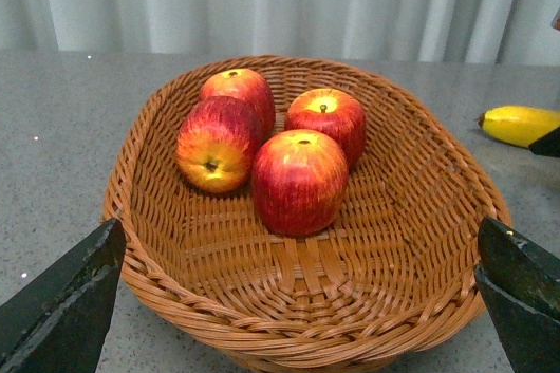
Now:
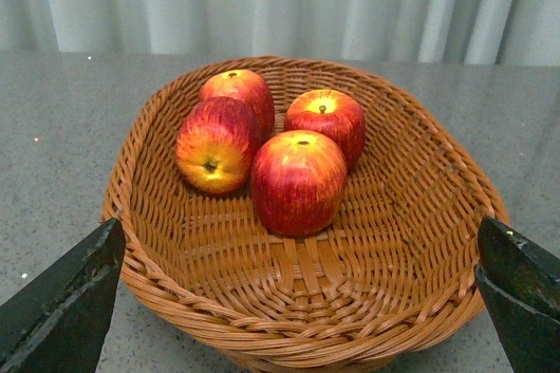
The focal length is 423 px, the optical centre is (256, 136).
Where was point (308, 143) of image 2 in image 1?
[308, 142]
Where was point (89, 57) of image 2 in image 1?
[88, 56]
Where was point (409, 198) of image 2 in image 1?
[410, 197]
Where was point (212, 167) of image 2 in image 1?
[213, 166]
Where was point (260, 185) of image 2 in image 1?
[261, 184]
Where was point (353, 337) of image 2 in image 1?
[355, 337]
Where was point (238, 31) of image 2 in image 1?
[238, 30]
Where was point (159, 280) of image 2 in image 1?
[159, 280]
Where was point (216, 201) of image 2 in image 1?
[216, 200]
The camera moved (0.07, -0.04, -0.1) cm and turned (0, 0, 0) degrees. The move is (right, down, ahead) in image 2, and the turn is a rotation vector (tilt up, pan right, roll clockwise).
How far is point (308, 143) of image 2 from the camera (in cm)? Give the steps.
Same point in image 1: (308, 142)
Lens distortion: small
With the camera's turn undone = (308, 142) rotated by (0, 0, 0) degrees = (308, 142)
Disparity in y = 142 − 143 = -1 px, too small to triangulate
Estimated depth ≈ 28.7 cm
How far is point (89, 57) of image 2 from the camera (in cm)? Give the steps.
Same point in image 1: (88, 56)
Lens distortion: small
With the camera's turn undone = (88, 56) rotated by (0, 0, 0) degrees = (88, 56)
Disparity in x = 88 − 89 = -1 px, too small to triangulate
Estimated depth ≈ 65.2 cm
